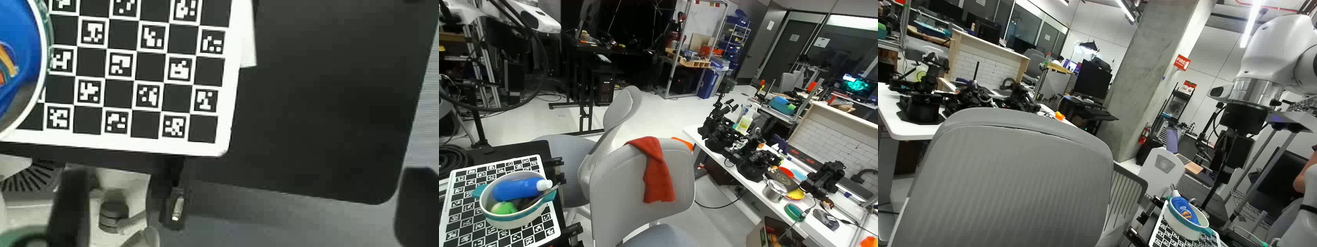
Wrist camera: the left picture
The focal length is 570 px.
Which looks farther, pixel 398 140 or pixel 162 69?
pixel 398 140

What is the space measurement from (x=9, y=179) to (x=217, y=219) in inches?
13.82

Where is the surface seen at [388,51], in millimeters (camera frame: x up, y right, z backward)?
(59, 136, -491)

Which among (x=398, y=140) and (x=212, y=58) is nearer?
(x=212, y=58)

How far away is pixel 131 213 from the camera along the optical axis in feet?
3.97

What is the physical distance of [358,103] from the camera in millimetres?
496

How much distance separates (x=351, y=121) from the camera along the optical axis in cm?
49.9

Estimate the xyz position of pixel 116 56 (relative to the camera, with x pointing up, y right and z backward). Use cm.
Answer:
(4.9, -7.5, -41.0)

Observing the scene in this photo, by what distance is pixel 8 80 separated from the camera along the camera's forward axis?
13.34 inches

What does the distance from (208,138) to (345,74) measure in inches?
5.30

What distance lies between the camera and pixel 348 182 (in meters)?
0.51

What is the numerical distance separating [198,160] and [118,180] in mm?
752

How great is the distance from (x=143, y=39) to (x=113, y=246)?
36.02 inches

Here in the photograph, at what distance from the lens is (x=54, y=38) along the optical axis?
40.1 cm

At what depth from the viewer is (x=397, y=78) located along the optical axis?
498 mm

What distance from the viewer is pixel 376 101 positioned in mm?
499

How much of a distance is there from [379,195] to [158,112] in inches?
8.61

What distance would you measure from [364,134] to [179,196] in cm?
16.6

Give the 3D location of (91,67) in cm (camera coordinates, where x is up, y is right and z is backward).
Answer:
(4.1, -9.4, -40.9)

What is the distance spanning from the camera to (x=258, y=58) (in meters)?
0.47
